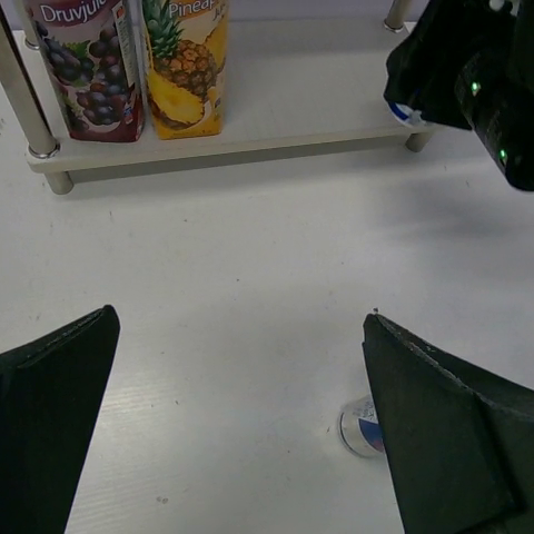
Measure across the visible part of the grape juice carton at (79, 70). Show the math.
Real size ≈ 7.3 cm
Opposite edges: (50, 75), (135, 61)
Apparent size = √((135 − 50)² + (75 − 61)²) = 86 px
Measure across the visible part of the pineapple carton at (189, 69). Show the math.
Real size ≈ 7.0 cm
Opposite edges: (146, 69), (224, 69)
Apparent size = 224 − 146 = 78 px
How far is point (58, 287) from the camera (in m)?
0.445
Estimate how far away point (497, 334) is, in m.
0.488
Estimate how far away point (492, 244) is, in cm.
54.0
